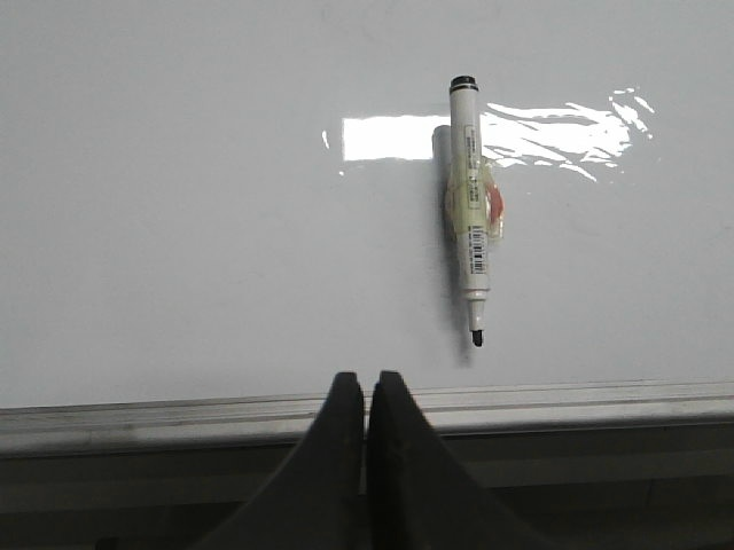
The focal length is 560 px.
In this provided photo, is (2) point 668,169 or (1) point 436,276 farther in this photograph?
(2) point 668,169

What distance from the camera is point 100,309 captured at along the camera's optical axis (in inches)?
11.06

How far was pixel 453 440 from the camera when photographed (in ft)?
0.903

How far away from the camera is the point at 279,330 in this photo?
285mm

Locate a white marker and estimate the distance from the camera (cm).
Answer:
(471, 213), 28.1 cm

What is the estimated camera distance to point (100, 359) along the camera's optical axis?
0.275 m

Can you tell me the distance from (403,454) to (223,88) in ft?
0.909

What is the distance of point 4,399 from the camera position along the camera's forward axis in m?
0.268

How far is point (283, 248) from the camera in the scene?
0.296 metres

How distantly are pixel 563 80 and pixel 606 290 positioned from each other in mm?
125

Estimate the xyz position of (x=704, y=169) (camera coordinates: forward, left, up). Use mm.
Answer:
(326, -192, 47)

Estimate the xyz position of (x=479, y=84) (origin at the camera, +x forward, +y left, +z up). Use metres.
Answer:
(0.329, -0.065, 0.097)

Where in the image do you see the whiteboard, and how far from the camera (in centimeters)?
(173, 229), 29.4 centimeters

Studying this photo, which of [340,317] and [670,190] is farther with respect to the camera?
[670,190]

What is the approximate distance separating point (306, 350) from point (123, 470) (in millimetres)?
99

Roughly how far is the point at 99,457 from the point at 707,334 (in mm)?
309

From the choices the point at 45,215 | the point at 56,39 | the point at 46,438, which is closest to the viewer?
the point at 46,438

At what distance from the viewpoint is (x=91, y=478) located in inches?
10.29

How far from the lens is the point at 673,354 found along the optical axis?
29.6 cm
